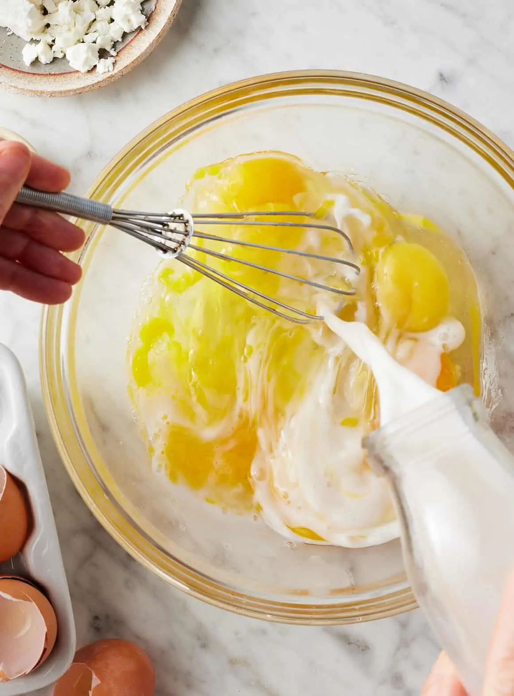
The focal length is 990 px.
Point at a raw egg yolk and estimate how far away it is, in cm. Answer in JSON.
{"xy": [263, 183], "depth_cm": 49.9}
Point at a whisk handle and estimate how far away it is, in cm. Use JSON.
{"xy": [66, 204], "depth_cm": 39.6}
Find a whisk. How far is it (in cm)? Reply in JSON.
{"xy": [183, 237], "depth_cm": 45.0}
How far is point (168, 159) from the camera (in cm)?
53.1
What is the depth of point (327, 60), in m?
0.558
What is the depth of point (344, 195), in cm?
51.9
